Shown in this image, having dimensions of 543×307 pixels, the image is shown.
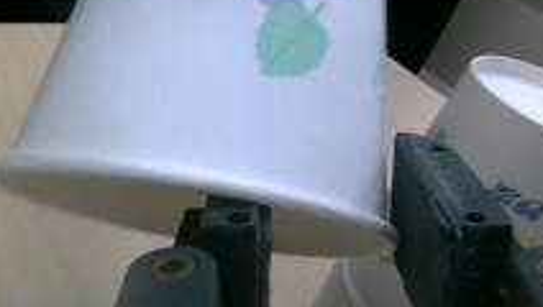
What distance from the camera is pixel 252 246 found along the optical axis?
0.074 metres

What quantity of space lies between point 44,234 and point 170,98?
247 mm

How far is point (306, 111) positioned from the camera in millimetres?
86

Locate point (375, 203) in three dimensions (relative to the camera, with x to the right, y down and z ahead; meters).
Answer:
(0.017, 0.008, 0.093)

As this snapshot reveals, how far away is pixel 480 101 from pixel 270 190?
3.46 inches

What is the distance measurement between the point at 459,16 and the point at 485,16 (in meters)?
0.092

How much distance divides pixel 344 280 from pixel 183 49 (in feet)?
0.413

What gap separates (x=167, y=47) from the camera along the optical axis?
0.277 feet

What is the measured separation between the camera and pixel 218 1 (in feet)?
0.285

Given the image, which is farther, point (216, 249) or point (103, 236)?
point (103, 236)

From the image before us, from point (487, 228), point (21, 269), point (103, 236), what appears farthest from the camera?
point (103, 236)

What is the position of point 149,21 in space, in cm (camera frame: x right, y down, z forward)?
(-1.9, -2.0, 8.6)

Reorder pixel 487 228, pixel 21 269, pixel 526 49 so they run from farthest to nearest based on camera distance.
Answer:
pixel 526 49, pixel 21 269, pixel 487 228

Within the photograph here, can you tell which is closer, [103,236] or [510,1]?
[103,236]

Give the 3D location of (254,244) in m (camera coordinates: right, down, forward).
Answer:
(-0.002, 0.012, 0.074)

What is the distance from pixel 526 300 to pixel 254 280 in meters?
0.034

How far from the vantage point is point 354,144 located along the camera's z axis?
0.300 feet

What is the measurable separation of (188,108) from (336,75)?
0.083 feet

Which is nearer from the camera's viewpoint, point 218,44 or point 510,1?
point 218,44

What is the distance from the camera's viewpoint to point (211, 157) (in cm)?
8.1

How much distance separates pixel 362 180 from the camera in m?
0.091

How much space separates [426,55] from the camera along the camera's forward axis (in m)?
1.415

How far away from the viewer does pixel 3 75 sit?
16.13 inches
